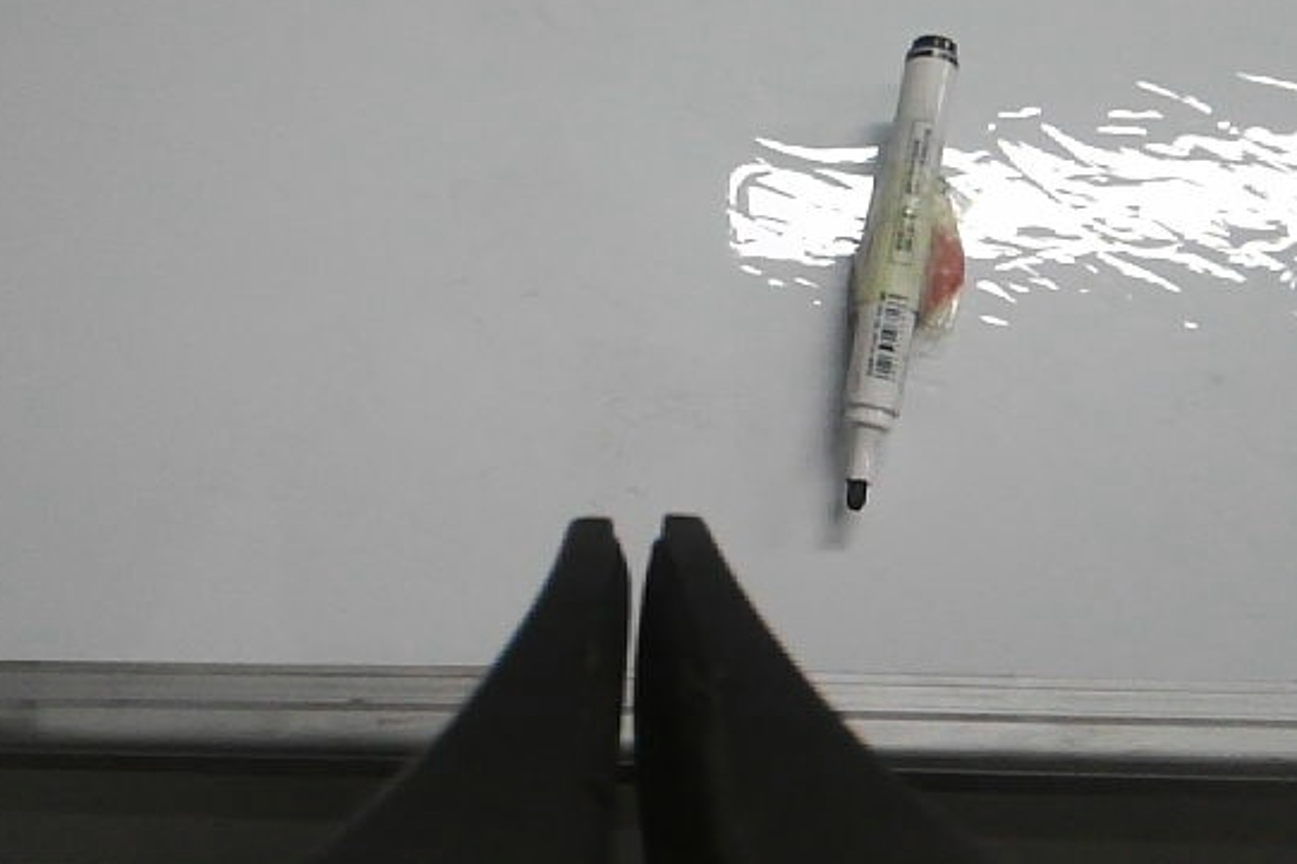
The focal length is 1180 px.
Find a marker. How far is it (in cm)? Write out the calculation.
Position in the image: (898, 230)
Edges: (848, 505), (930, 36)
Size in the image = √((930 − 848)² + (505 − 36)²) = 476 px
Physical size ≈ 13.9 cm
Depth = focal length × physical size ÷ size in the image = 1180 × 13.9 ÷ 476 = 34.5 cm
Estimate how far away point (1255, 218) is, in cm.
35.2
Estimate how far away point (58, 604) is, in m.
0.310
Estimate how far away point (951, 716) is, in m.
0.295
